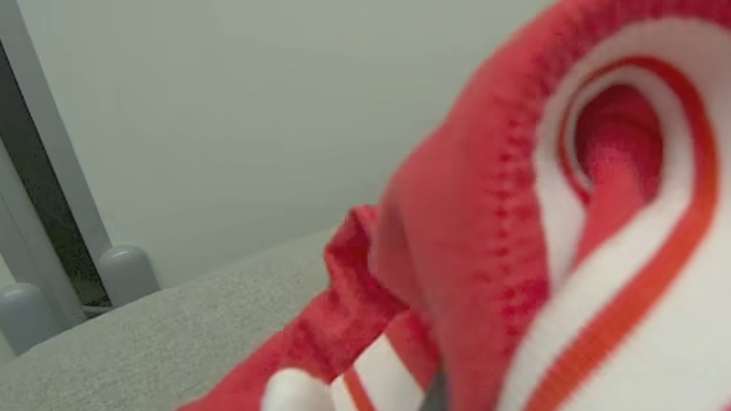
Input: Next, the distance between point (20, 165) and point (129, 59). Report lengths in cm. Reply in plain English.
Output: Estimated: 11.0 centimeters.
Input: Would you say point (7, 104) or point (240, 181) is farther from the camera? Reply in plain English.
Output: point (240, 181)
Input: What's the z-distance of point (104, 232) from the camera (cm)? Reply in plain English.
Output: Maybe 59.2 centimeters.
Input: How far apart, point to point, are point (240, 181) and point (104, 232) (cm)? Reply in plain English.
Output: roughly 11.4 centimeters
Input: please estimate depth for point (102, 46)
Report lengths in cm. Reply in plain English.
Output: It's 53.1 centimeters away.
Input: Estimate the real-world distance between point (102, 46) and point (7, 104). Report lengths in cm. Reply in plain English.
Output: My estimate is 7.5 centimeters.
